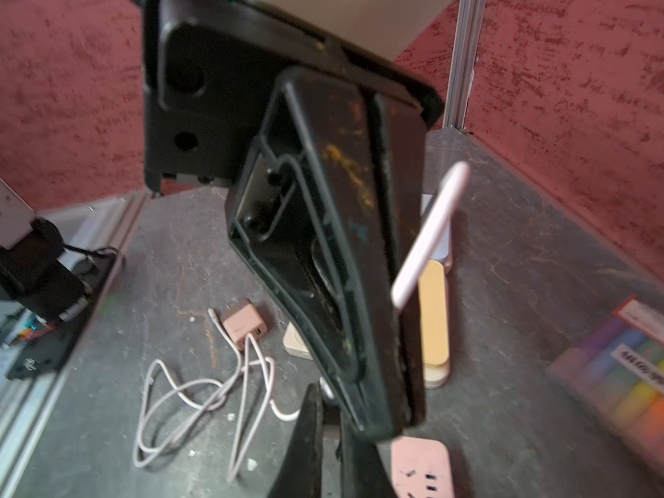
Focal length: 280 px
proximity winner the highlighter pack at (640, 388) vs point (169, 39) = point (169, 39)
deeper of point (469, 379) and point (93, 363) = point (93, 363)
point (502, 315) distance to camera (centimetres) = 33.0
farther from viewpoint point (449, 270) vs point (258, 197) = point (449, 270)
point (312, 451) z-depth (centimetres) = 6.7
